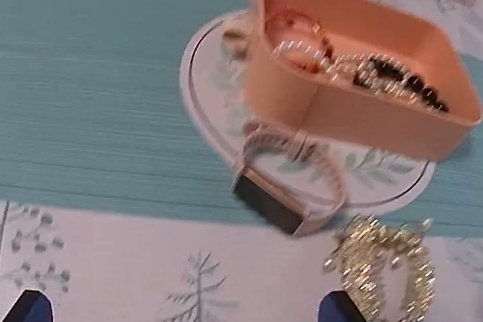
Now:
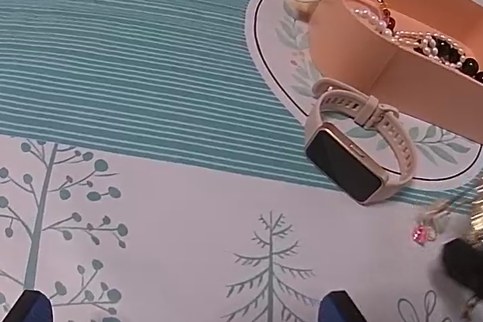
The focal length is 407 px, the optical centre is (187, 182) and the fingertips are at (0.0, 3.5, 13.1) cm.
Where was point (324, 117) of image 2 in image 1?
[250, 159]
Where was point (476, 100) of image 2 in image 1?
[410, 122]
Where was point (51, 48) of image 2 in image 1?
[4, 110]
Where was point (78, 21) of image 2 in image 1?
[27, 82]
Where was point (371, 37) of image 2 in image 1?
[291, 78]
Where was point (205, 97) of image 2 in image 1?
[141, 146]
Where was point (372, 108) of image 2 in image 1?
[299, 144]
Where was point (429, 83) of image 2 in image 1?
[358, 112]
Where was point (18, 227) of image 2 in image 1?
out of view
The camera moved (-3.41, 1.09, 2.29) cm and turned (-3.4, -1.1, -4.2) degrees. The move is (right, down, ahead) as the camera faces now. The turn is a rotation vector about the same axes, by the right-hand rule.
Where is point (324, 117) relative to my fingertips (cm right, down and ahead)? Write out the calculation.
In image 1: (250, 159)
Lens distortion: too large to triangulate
Depth: about 24.3 cm
Right of the camera: about 8.6 cm
Down from the camera: about -4.1 cm
Offset = (right, down, depth) - fingertips = (8.6, -4.1, 24.3) - (0.0, 3.5, 13.1) = (8.6, -7.6, 11.2) cm
Between the fingers? no
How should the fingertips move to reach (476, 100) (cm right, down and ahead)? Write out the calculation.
In image 1: (410, 122)
Lens distortion: too large to triangulate
Depth: about 22.7 cm
Right of the camera: about 20.2 cm
Down from the camera: about -5.7 cm
Offset = (right, down, depth) - fingertips = (20.2, -5.7, 22.7) - (0.0, 3.5, 13.1) = (20.2, -9.2, 9.6) cm
Between the fingers? no
